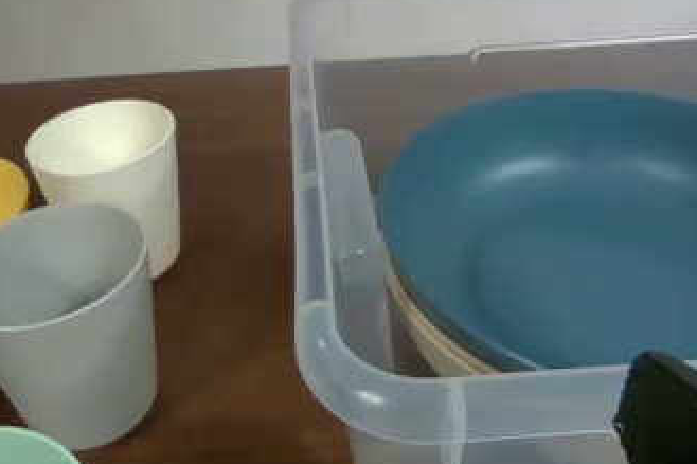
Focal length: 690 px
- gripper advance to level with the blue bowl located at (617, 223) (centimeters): 22.5
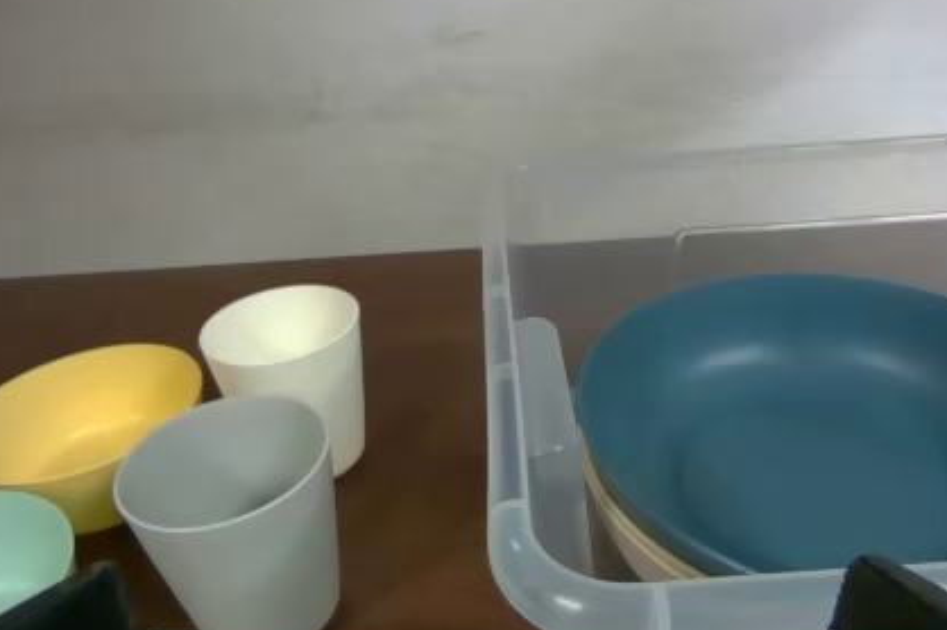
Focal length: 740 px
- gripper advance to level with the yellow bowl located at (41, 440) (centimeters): 26.2
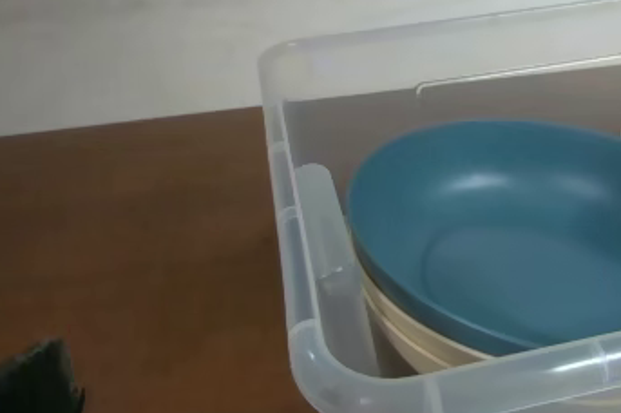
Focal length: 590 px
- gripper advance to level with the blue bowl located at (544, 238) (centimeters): 22.0
